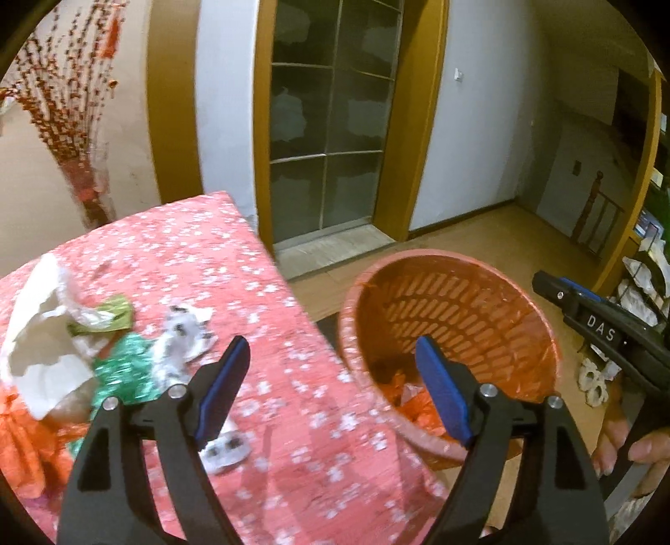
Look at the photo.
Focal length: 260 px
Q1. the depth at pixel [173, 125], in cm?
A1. 58.4 centimetres.

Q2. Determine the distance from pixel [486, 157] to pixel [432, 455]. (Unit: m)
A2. 2.391 metres.

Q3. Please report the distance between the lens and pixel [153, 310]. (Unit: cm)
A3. 20.6 centimetres.

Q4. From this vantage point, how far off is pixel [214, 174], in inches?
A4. 31.0 inches.

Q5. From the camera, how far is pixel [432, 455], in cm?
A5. 14.8 centimetres.

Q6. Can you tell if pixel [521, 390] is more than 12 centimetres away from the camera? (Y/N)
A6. Y.

